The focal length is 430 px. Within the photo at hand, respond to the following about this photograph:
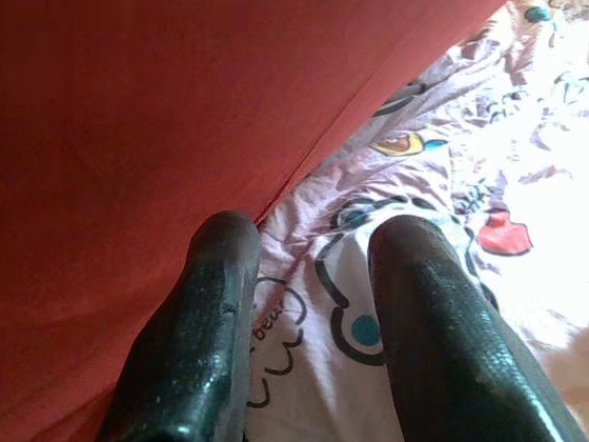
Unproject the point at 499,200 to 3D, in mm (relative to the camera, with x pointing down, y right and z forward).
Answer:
(-22, 217, 454)

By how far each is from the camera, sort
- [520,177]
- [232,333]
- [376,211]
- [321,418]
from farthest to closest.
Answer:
[520,177] > [376,211] > [321,418] > [232,333]

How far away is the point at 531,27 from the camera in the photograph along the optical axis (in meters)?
0.750

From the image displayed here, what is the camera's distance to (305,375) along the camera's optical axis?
1.126 ft

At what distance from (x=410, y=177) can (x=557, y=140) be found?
22.7cm

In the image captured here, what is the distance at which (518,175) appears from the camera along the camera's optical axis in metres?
0.476

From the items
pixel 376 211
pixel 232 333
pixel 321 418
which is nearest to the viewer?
pixel 232 333

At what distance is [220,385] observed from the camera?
0.057m

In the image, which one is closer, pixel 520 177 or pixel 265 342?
pixel 265 342

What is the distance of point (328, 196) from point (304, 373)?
198 millimetres

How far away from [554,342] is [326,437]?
202 millimetres

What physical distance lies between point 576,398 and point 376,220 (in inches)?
8.08

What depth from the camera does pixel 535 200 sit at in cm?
46.7

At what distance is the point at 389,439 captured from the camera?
0.308 metres

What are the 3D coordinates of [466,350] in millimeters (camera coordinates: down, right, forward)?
(18, 24, 59)

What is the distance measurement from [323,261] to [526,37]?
2.040 feet

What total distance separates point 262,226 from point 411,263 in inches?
14.36

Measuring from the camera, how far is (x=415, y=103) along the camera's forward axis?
0.600 m

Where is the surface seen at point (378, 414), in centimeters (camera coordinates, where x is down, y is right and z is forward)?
(14.4, 6.2, 31.6)

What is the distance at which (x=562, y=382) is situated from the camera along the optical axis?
330mm

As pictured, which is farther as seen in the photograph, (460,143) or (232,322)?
(460,143)

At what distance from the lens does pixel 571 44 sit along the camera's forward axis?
776 mm
